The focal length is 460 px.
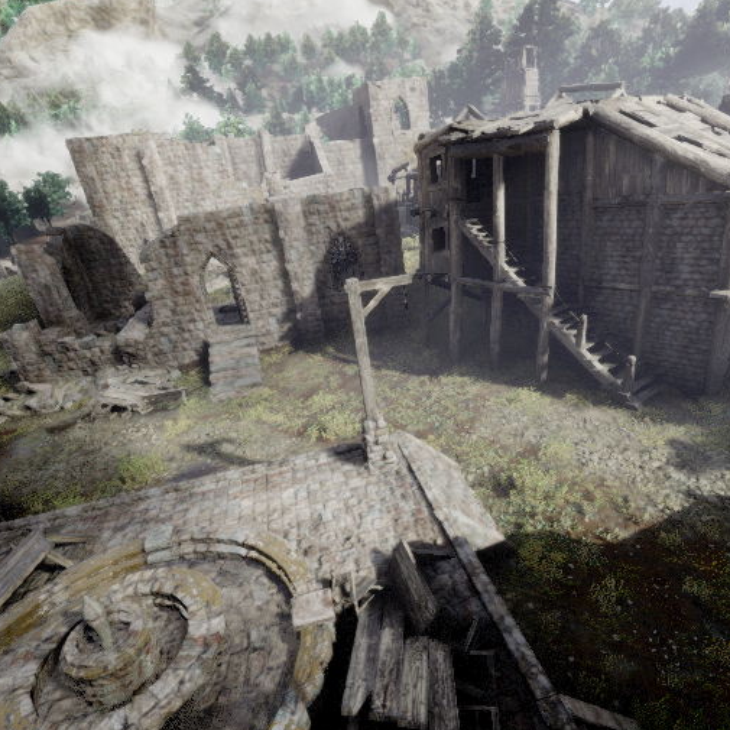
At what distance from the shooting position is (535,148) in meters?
16.1

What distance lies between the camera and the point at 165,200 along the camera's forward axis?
134 ft

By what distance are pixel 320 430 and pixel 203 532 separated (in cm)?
820

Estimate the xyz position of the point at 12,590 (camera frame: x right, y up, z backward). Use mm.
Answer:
(-6577, -4246, -8679)

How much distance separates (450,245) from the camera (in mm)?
20516

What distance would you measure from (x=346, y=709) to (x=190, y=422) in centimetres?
1580

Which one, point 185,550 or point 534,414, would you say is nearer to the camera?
point 185,550

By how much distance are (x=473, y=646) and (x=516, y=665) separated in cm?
67

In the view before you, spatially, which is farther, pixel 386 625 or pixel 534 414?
pixel 534 414

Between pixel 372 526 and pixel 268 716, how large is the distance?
4.35 meters

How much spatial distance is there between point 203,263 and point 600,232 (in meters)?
18.5

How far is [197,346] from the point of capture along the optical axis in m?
25.8

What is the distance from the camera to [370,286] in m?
10.7

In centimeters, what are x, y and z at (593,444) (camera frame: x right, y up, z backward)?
(722, -254, -1408)

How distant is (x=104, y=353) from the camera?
82.1 ft

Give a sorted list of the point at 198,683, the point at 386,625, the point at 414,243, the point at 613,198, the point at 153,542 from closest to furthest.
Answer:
1. the point at 198,683
2. the point at 386,625
3. the point at 153,542
4. the point at 613,198
5. the point at 414,243

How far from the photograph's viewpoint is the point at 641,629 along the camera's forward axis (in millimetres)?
8226

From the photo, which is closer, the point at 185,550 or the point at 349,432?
the point at 185,550

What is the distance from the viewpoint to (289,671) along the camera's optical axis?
21.3 ft

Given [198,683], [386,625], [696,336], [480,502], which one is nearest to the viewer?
[198,683]

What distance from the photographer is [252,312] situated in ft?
84.6

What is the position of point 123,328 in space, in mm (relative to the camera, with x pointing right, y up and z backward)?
(-12522, 1769, -25006)

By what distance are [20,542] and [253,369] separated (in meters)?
13.9
